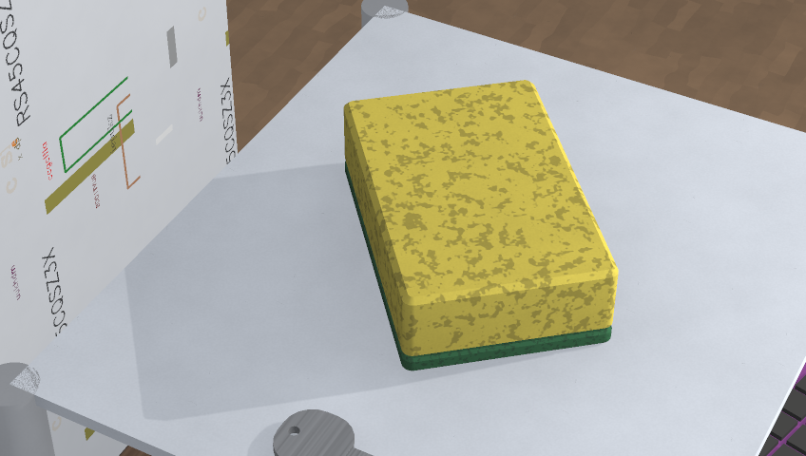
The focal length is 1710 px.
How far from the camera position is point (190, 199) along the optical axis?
3.779 ft

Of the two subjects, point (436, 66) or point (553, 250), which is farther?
point (436, 66)

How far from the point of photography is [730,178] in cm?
65.2

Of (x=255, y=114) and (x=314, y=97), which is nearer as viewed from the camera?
(x=314, y=97)

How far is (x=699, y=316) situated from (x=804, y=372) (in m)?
0.38

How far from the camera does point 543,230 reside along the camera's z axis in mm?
578

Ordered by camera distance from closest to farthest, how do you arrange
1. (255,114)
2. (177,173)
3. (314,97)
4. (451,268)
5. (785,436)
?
(451,268), (314,97), (785,436), (177,173), (255,114)

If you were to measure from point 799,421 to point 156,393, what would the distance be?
46.7 cm

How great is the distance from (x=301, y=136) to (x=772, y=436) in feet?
1.22

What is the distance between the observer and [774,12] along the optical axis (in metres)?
2.53

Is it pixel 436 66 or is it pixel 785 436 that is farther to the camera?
pixel 785 436

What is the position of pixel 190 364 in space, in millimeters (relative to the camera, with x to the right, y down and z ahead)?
(-72, 46, 576)

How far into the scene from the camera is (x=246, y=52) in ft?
8.02

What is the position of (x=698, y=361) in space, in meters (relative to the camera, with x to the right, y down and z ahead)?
(0.100, 0.045, 0.578)

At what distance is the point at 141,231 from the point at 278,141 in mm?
454

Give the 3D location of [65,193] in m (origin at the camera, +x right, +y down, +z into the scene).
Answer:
(-0.200, -0.021, 1.009)

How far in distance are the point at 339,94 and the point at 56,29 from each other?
0.31 m

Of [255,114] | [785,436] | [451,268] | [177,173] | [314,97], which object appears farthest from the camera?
[255,114]

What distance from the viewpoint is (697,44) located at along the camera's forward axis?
8.084 ft

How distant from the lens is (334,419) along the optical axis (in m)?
0.55

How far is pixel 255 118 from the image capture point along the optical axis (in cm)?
232.6

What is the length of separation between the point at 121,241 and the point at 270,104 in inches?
50.30

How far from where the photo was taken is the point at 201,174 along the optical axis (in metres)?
1.15
